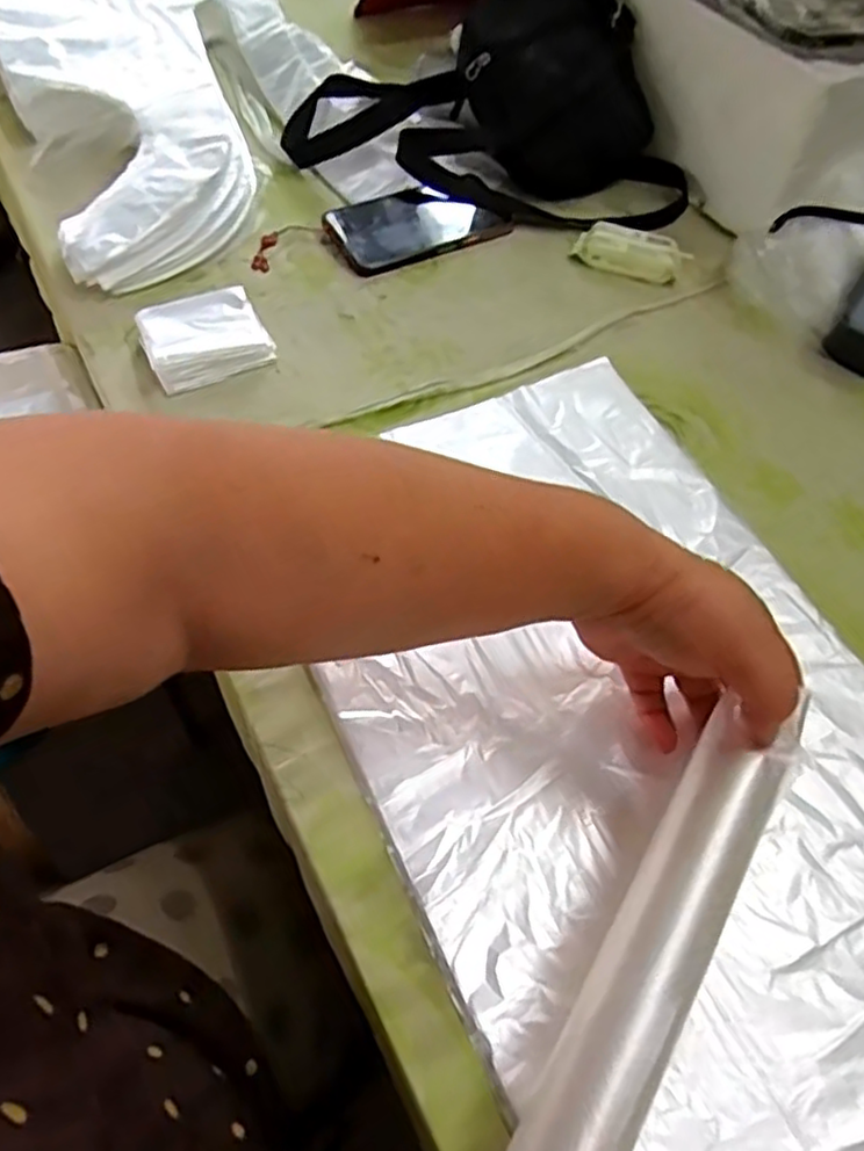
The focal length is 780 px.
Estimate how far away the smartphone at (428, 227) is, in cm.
69.6
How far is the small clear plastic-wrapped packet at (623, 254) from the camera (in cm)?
69.0
